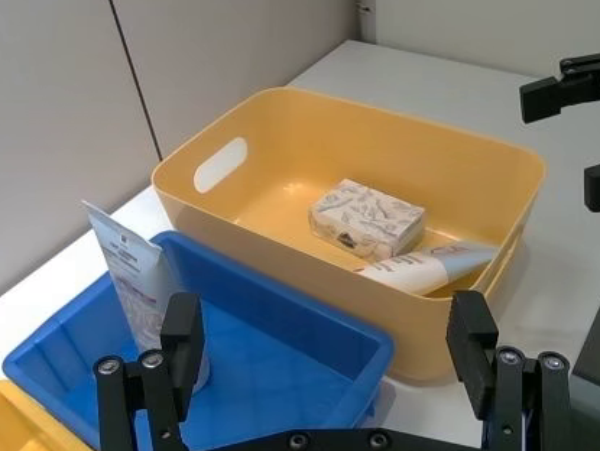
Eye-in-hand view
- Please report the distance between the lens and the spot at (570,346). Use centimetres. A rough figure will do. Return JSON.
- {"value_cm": 48}
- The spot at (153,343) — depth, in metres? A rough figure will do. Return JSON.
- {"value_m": 0.42}
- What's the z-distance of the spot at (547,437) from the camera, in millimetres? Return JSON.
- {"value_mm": 134}
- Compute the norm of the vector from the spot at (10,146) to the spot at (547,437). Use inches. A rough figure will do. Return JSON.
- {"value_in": 21}
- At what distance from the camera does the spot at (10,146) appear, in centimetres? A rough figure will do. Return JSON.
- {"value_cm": 52}
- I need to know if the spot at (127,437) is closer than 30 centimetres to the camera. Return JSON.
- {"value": true}
